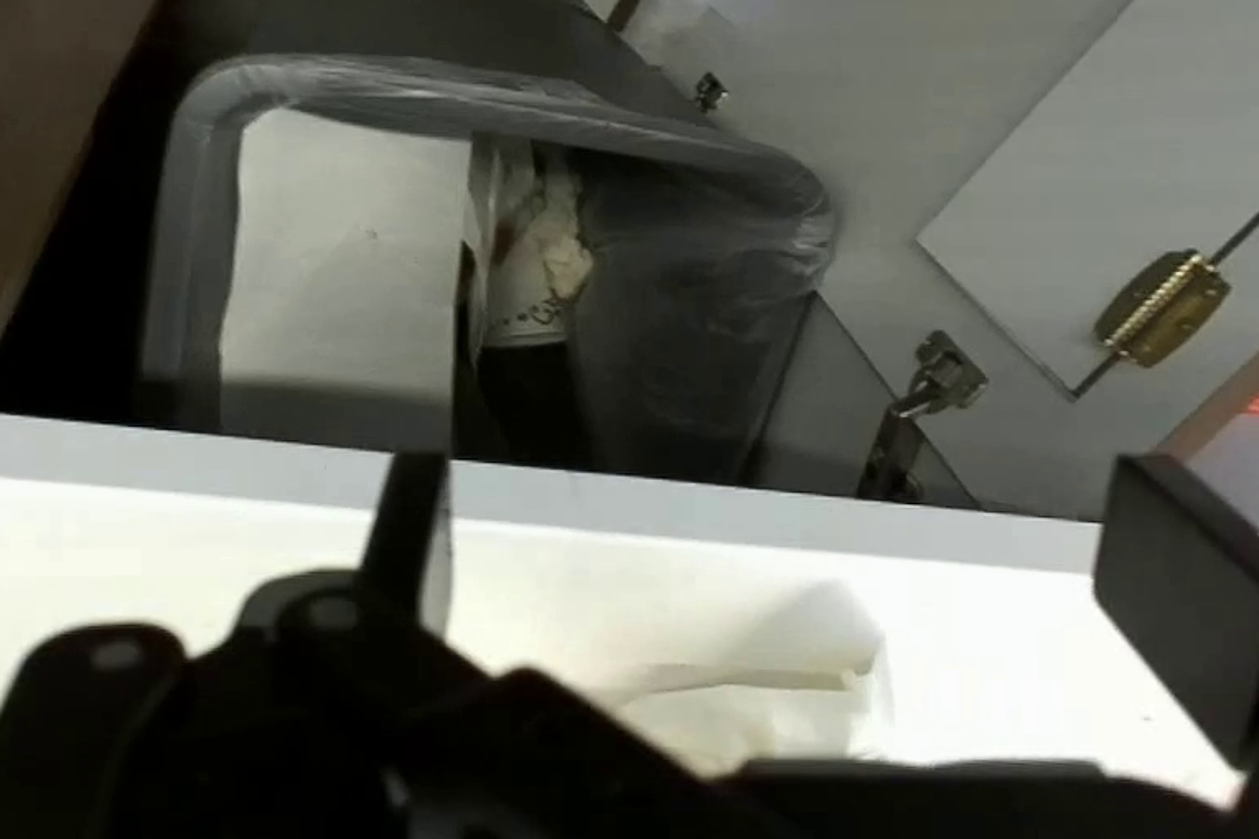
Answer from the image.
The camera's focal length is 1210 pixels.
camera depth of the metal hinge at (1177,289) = 534 mm
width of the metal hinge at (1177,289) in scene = 36 mm
